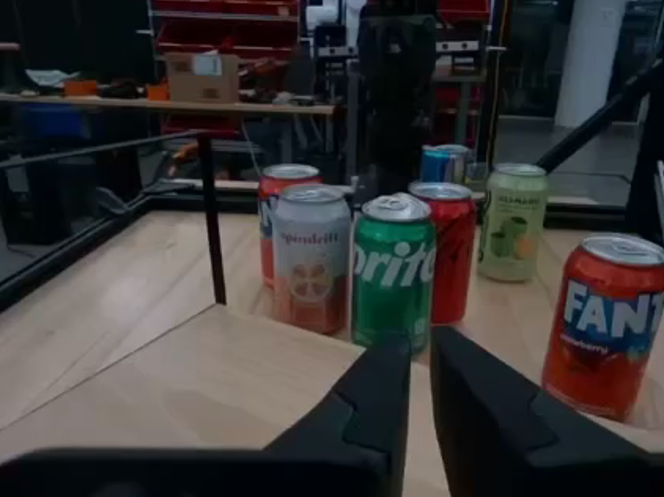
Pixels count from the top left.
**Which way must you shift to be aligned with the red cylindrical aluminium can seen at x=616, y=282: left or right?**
right

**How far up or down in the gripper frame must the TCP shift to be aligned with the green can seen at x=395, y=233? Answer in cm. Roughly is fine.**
5 down

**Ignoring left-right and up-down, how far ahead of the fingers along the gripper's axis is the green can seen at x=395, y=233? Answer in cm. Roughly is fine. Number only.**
26

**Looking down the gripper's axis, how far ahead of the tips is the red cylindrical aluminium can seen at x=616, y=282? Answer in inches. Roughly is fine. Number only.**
8

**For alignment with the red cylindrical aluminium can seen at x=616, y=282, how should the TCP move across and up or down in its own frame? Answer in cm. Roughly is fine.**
14 right and 7 down

